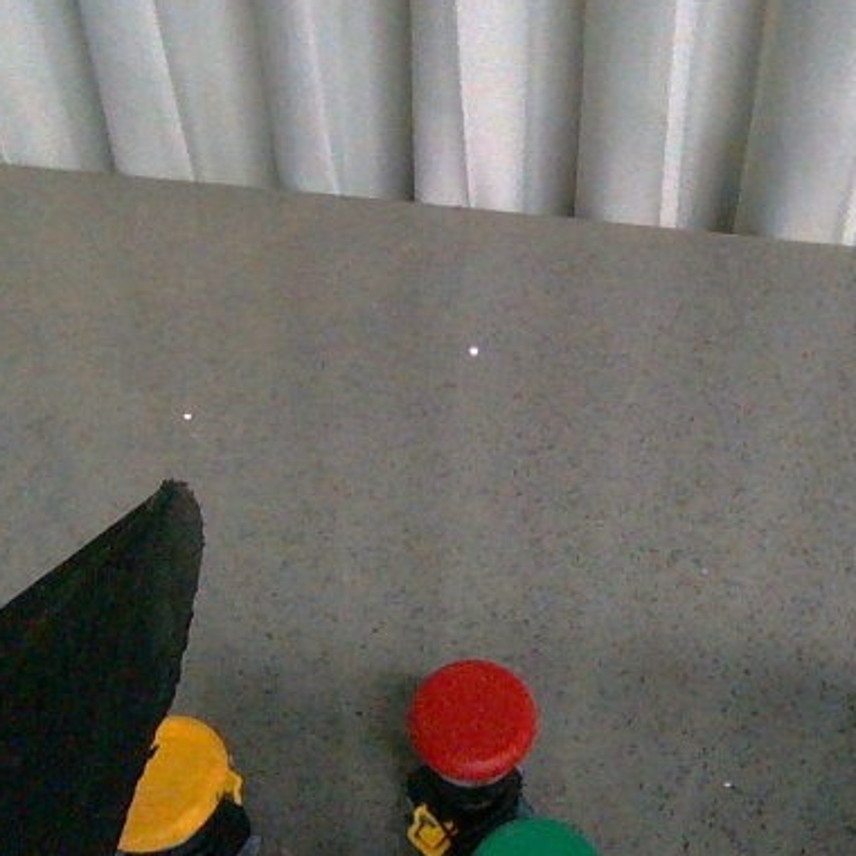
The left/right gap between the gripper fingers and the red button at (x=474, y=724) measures one centimetre to the left.
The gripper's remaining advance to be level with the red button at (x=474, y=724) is nine centimetres.
